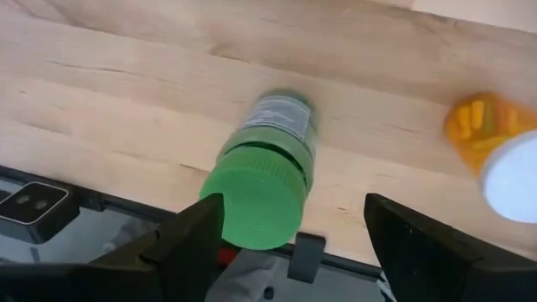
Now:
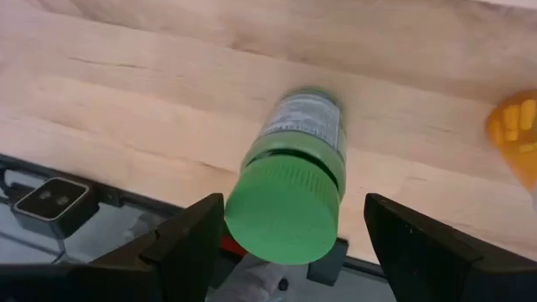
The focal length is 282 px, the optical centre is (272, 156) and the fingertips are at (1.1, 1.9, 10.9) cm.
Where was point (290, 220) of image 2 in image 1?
[261, 206]
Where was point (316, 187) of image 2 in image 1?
[283, 175]
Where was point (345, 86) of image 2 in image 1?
[317, 89]
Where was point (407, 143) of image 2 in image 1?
[374, 142]
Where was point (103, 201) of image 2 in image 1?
[84, 205]
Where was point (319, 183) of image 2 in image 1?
[287, 174]
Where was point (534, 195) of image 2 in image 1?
[480, 185]
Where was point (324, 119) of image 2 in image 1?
[295, 116]
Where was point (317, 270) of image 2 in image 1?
[297, 268]
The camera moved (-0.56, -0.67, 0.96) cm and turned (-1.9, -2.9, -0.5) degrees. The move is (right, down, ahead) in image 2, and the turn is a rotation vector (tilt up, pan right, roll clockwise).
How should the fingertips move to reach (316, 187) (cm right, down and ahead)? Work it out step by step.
Same point in image 1: (283, 175)
Lens distortion: small
Corrected for the turn = (283, 175) rotated by (1.9, 2.9, 0.5) degrees = (297, 166)
Disparity in y = 166 − 187 = -21 px
Pixels from centre = 166 − 156 = 10 px
Depth = (focal length × move down − pixels from centre × move ahead) ÷ disparity = (282 × (-0.67) − 10 × 0.96) ÷ (-21) = (-188.94 − 9.6) ÷ (-21) = -198.54 ÷ (-21) = 9.5 cm
Right of the camera = (x − centre x) × depth ÷ focal length = (316 − 272) × 9.5 ÷ 282 = 1.5 cm
Down from the camera = (y − centre y) × depth ÷ focal length = (187 − 156) × 9.5 ÷ 282 = 1.0 cm
From the fingertips = (right, down, depth) − fingertips = (1.5, 1.0, 9.5) − (1.1, 1.9, 10.9) = (0.4, -0.9, -1.4) cm
Between the fingers? maybe
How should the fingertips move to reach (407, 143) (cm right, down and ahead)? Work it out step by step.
Same point in image 1: (374, 142)
Lens distortion: small
Corrected for the turn = (374, 142) rotated by (1.9, 2.9, 0.5) degrees = (391, 133)
Disparity in x = 391 − 407 = -16 px
Pixels from centre = 391 − 272 = 119 px
Depth = (focal length × move right − pixels from centre × move ahead) ÷ disparity = (282 × (-0.56) − 119 × 0.96) ÷ (-16) = (-157.92 − 114.24) ÷ (-16) = -272.16 ÷ (-16) = 17.0 cm
Right of the camera = (x − centre x) × depth ÷ focal length = (407 − 272) × 17.0 ÷ 282 = 8.1 cm
Down from the camera = (y − centre y) × depth ÷ focal length = (143 − 156) × 17.0 ÷ 282 = -0.8 cm
From the fingertips = (right, down, depth) − fingertips = (8.1, -0.8, 17.0) − (1.1, 1.9, 10.9) = (7.0, -2.7, 6.1) cm
Between the fingers? no
